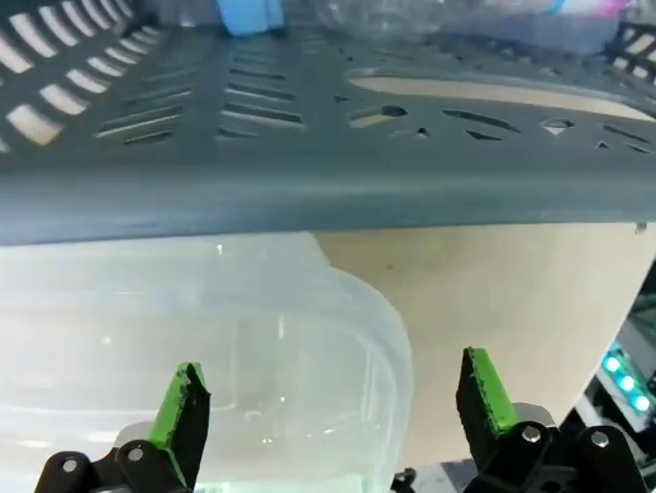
Relative to the camera, pixel [105, 336] sits at a depth of 19.5 cm.
Relative to the camera, pixel [628, 28] sits at a depth of 15.6 cm.
Relative to the camera, pixel [442, 289] sits at a depth of 21.6 cm.
Relative to the camera, pixel [318, 437] sits at a depth of 26.0 cm.
Relative to the camera, pixel [571, 20] sits at a depth of 15.6 cm.
Relative to the camera, pixel [609, 366] sits at a depth of 161.3 cm.
